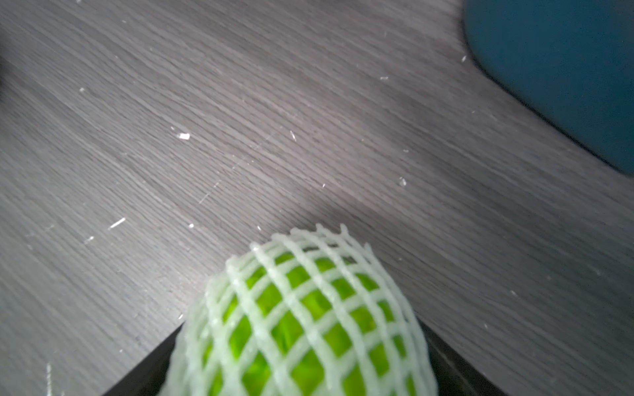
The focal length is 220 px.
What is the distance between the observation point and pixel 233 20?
0.421 ft

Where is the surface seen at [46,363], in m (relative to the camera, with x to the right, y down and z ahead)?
(-0.133, 0.079, 0.114)

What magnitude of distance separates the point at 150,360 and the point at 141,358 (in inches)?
2.32

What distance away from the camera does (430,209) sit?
0.107 meters

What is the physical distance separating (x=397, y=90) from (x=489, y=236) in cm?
7.9

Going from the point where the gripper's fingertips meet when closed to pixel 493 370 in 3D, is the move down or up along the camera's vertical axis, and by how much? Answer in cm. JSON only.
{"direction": "down", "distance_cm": 1.9}

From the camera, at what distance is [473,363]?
0.098m

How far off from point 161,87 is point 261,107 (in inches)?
2.36

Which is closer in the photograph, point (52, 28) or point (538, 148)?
point (538, 148)

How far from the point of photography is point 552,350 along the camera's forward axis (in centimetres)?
9.5

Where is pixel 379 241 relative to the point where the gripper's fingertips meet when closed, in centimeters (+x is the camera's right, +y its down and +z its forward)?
(3.5, -3.2, 1.2)

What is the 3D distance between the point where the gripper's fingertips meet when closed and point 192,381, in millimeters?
50

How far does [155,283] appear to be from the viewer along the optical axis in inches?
4.49

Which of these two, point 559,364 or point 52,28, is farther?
point 52,28

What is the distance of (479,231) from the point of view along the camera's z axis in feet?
0.340

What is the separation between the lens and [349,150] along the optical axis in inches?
4.46

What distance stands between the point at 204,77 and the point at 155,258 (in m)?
0.096

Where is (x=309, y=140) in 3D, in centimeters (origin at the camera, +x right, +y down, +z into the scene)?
(0.2, -2.9, 11.6)

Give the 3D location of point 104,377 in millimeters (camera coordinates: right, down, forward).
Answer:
(-101, 83, 110)

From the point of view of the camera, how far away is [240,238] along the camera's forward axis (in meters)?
0.113

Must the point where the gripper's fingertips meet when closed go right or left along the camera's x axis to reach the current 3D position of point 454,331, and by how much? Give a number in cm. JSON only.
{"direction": "right", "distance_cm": 6.6}

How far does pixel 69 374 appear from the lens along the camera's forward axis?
0.112 meters

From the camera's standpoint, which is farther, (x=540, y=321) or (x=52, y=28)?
(x=52, y=28)

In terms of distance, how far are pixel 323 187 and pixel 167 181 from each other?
0.274 ft

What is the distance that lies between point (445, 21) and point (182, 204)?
166 millimetres
